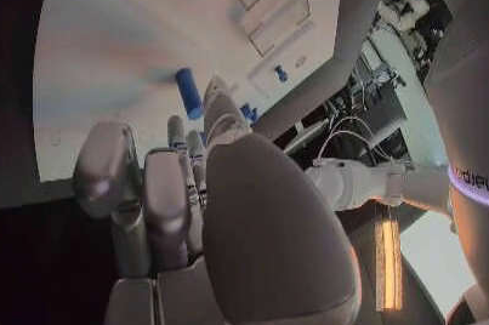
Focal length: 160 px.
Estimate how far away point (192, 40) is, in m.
0.12
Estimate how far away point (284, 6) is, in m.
0.12
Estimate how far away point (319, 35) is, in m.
0.21
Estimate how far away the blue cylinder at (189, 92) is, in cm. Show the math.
Physical span: about 4.3 cm
Endpoints: (181, 69), (198, 118)
Apparent span = sqrt((198 - 181)^2 + (118 - 69)^2) = 52 px
Distance = focal length * physical span / apparent span = 160 * 4.3 / 52 = 13.2 cm
